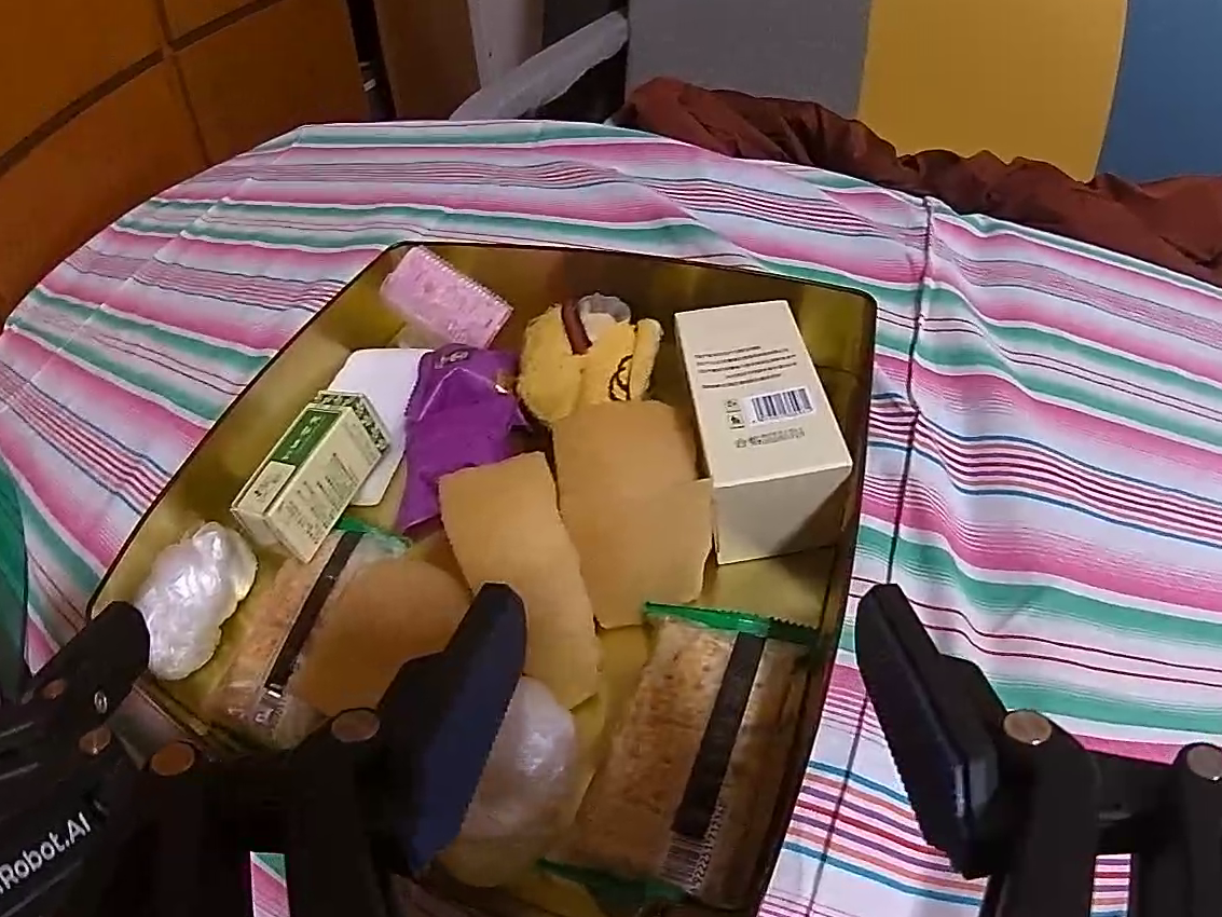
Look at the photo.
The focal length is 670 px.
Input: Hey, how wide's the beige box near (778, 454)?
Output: 4.9 cm
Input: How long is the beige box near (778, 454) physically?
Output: 10.5 cm
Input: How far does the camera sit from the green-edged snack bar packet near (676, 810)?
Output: 16.6 cm
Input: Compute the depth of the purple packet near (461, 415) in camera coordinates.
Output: 27.9 cm
